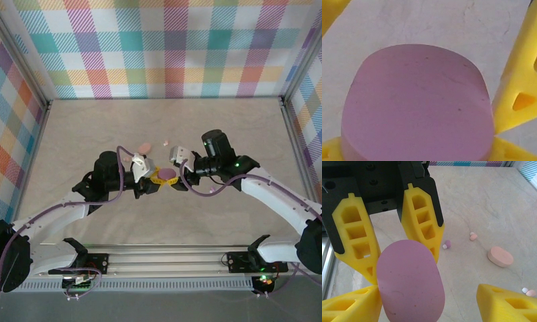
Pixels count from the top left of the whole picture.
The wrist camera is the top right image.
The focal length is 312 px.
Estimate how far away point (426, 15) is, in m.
0.464
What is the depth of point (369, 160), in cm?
6.5
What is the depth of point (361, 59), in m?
0.395
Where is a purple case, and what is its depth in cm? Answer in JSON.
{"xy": [417, 114], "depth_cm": 7.5}
